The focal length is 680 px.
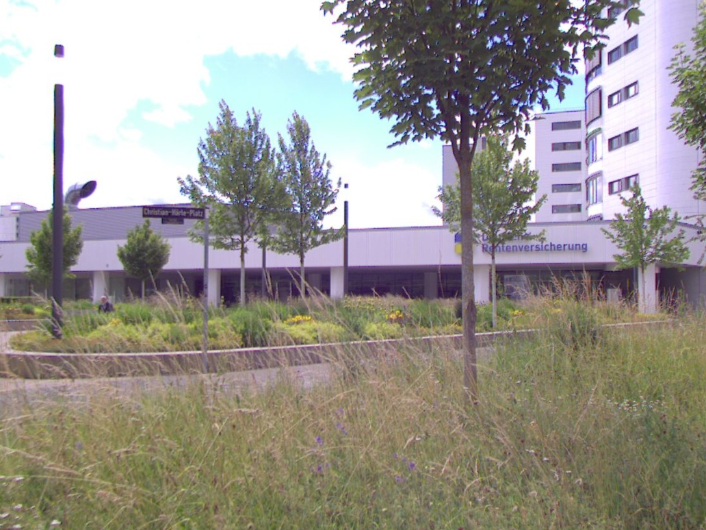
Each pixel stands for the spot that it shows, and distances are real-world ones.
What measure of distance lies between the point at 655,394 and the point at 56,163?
1169cm

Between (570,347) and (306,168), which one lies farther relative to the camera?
(306,168)

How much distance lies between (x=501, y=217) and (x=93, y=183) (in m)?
53.6

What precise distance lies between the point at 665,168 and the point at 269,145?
3605cm

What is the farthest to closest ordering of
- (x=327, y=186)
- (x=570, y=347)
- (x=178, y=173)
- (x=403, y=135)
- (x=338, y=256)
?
(x=338, y=256)
(x=327, y=186)
(x=178, y=173)
(x=570, y=347)
(x=403, y=135)

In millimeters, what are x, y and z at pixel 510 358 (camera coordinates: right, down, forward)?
(2023, 1154, 8728)

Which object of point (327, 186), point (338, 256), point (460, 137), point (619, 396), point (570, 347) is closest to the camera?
point (460, 137)

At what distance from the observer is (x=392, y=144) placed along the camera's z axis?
6.33 m

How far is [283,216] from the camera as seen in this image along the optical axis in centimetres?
2077

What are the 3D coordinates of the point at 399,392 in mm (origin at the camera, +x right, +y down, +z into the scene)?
(463, 1230, 6788)

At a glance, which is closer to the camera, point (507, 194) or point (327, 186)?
point (507, 194)

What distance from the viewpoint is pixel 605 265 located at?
47.6 metres

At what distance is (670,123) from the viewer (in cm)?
1249

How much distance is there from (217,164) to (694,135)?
492 inches

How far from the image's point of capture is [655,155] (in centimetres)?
4785

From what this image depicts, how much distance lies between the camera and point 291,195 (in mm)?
21092

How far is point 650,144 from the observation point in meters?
48.5

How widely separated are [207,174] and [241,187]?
3.50 ft

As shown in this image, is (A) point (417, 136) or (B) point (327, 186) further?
(B) point (327, 186)

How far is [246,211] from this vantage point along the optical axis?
2060 cm

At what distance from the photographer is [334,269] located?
46853 millimetres

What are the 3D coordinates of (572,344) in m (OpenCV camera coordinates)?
(2.84, 0.98, 8.79)

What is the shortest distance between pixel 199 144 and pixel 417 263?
26.9 metres
